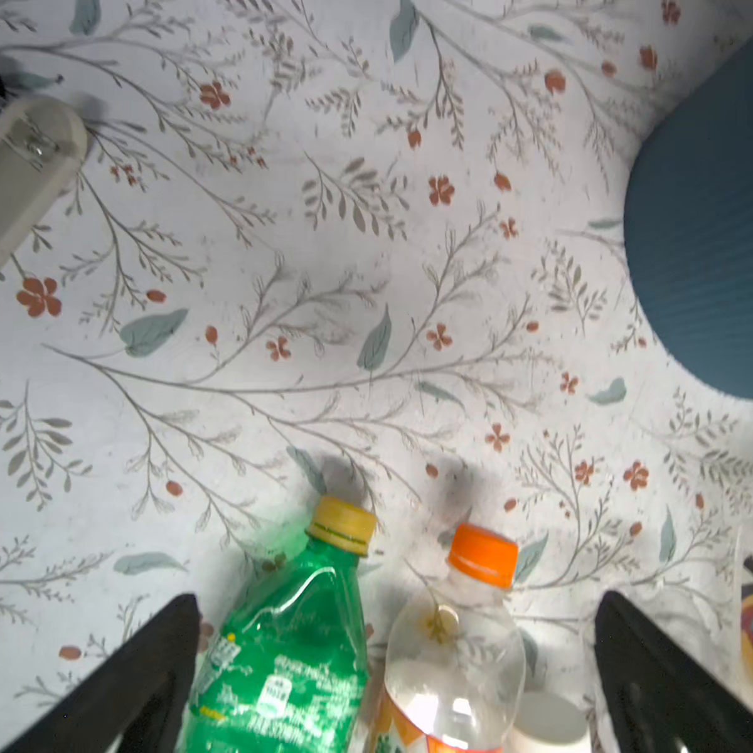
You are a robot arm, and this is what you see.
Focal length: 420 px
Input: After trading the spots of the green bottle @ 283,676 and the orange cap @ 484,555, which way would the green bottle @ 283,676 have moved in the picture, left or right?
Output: Right.
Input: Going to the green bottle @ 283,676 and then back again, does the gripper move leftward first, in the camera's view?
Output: Yes.
